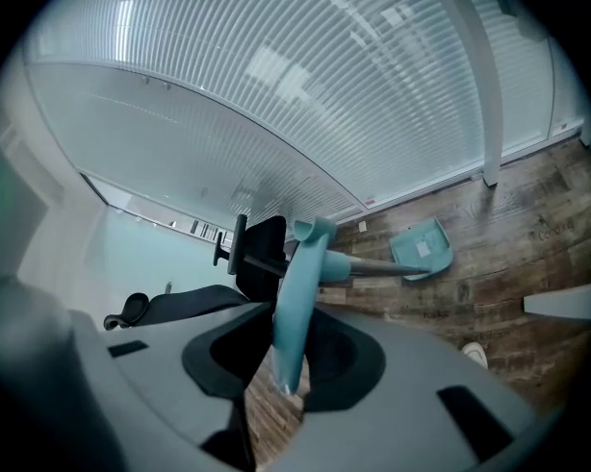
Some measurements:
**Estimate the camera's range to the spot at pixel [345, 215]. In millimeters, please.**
It's roughly 889 millimeters from the lens.

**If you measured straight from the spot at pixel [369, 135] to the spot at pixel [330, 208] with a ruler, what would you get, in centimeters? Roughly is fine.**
Just about 48 centimeters.

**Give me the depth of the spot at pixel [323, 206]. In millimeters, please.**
Close to 849 millimeters.

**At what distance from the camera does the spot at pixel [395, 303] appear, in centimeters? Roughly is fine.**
53 centimeters, roughly.

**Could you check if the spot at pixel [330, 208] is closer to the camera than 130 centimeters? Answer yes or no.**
Yes.

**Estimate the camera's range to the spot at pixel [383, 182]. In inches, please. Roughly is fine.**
About 24 inches from the camera.

